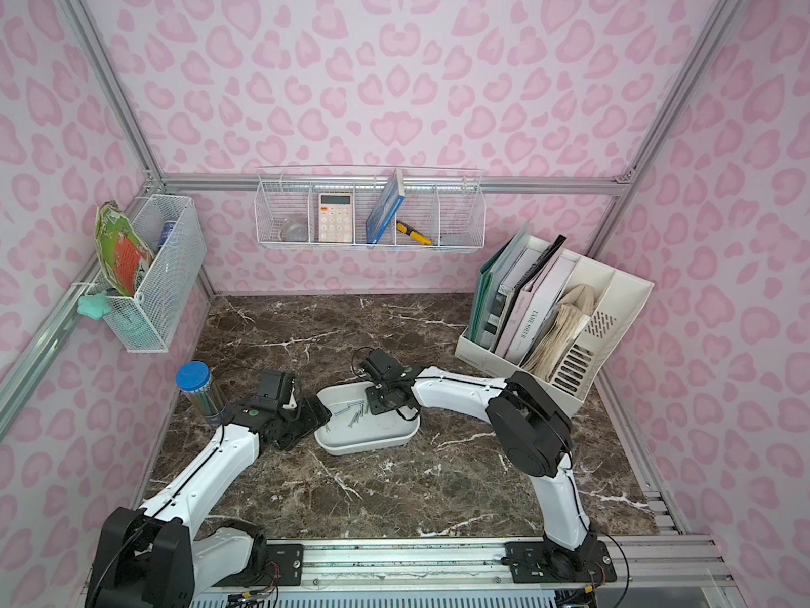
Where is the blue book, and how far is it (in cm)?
(388, 209), 89.0 cm
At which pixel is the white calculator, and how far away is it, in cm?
(335, 210), 97.0 cm
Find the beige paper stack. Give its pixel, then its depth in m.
(557, 332), 0.892 m
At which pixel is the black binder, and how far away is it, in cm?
(519, 267), 94.0 cm
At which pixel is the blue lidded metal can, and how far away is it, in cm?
(198, 382), 78.9 cm
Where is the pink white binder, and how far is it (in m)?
(537, 293), 0.862 m
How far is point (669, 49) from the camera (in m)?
0.77
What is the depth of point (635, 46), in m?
0.77
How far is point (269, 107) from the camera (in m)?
0.85
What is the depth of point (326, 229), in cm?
97.2
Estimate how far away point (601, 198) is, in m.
1.03
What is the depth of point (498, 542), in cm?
78.0
